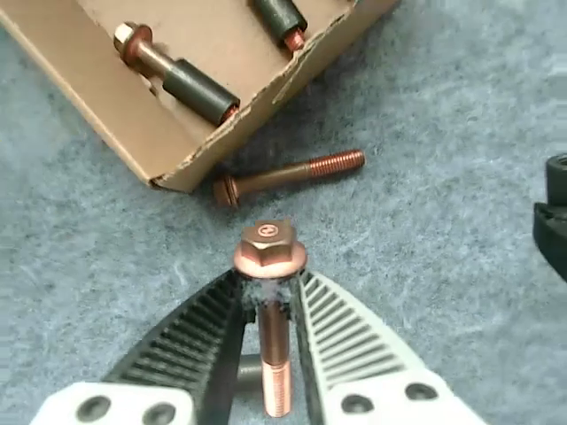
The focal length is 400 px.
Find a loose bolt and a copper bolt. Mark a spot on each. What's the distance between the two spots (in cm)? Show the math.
Loose bolt: at (288, 174), depth ≈ 19.5 cm
Copper bolt: at (269, 251), depth ≈ 11.4 cm
Offset in the image plane ≈ 3.0 cm
Depth offset = 19.5 − 11.4 = 8.1 cm
Straight-line distance = √(offset in the image plane² + depth offset²) = √(3.0² + 8.1²) = 8.6 cm
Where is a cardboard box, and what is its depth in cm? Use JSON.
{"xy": [97, 116], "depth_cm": 15.5}
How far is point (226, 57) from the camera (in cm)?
20.4
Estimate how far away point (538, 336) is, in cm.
19.5
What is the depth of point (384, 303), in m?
0.199
